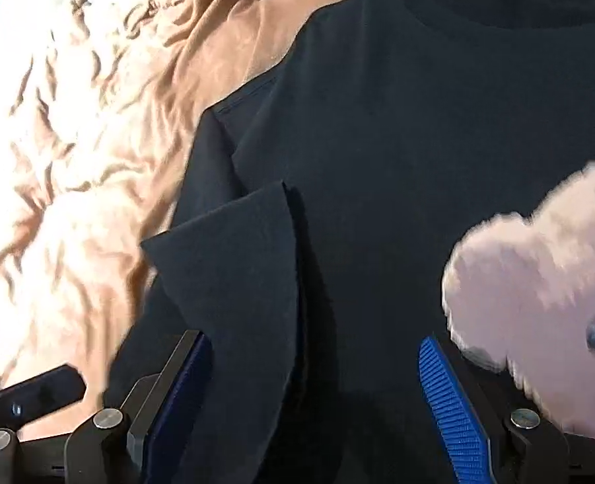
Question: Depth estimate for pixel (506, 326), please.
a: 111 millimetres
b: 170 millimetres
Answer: a: 111 millimetres

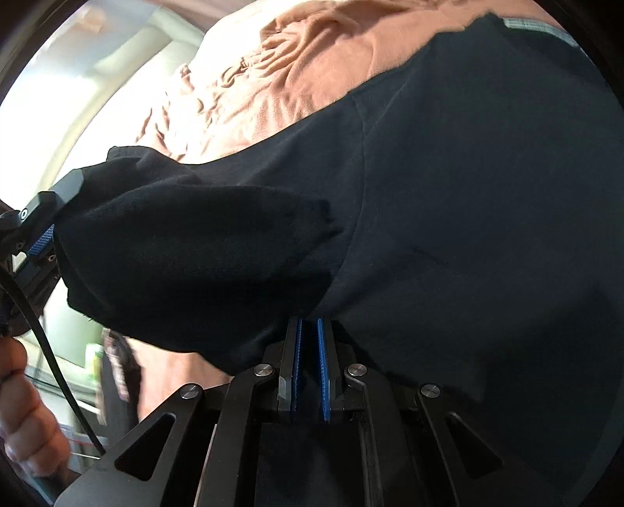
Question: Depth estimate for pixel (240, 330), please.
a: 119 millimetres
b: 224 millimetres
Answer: a: 119 millimetres

